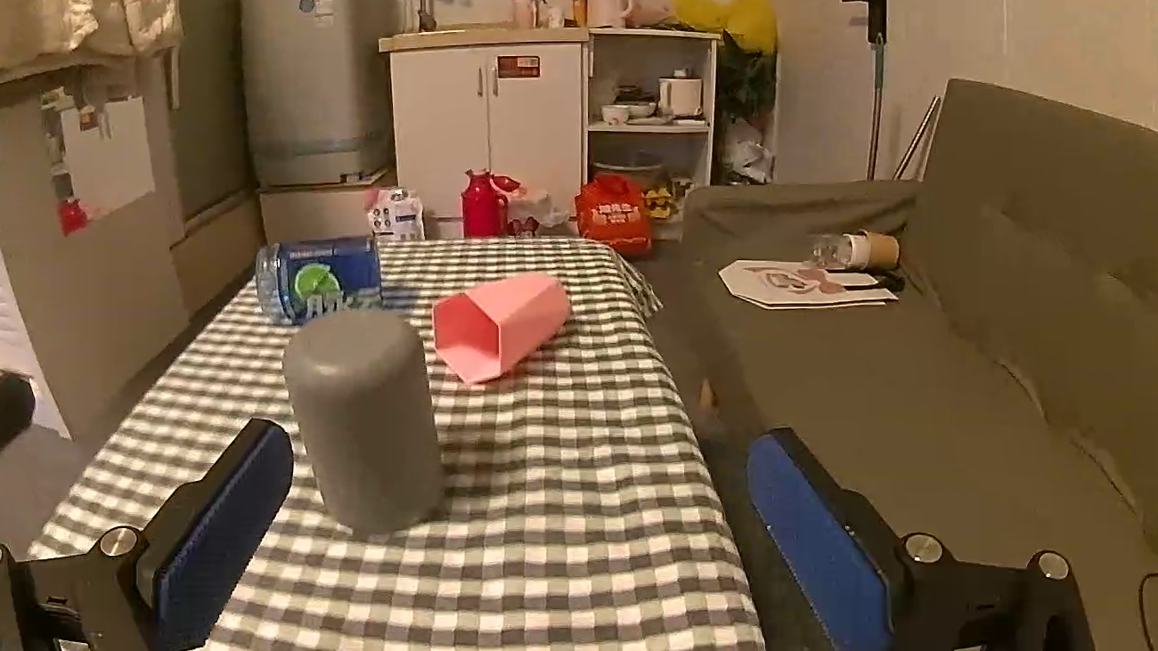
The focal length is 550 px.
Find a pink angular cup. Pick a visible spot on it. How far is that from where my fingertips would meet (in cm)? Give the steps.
Where the fingertips would meet: pixel (529, 418), depth ≈ 12.9 cm
Pink angular cup: pixel (467, 346), depth ≈ 40.6 cm
Ahead = object depth - fingertip depth = 40.6 - 12.9 = 27.7 cm
Right of the fingertips ≈ -4.4 cm
Down from the fingertips ≈ 2.3 cm
Total distance = sqrt(ahead^2 + right^2 + down^2) = sqrt(27.7^2 + (-4.4)^2 + 2.3^2) = 28.1 cm
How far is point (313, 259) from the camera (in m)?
0.447
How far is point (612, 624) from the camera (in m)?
0.201
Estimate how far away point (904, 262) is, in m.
0.981
